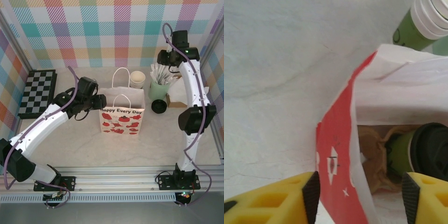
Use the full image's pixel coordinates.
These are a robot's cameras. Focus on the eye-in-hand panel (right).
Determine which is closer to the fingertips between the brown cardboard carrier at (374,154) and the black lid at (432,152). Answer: the black lid
